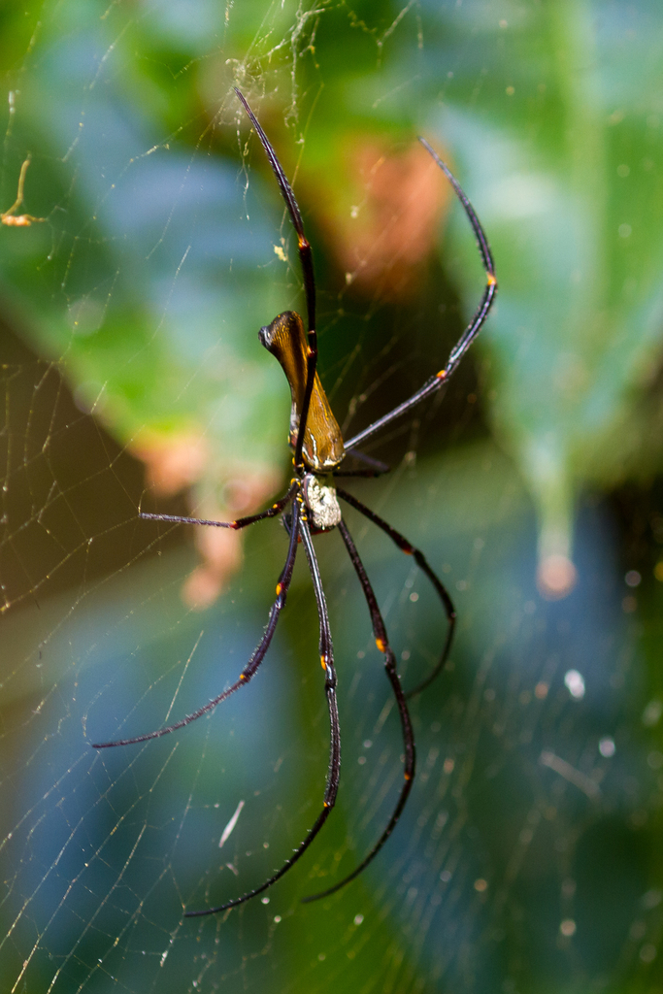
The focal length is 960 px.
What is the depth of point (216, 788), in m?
0.204
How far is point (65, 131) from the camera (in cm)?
14.7
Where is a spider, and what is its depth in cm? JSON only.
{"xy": [326, 512], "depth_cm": 16.2}
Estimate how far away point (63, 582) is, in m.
0.199
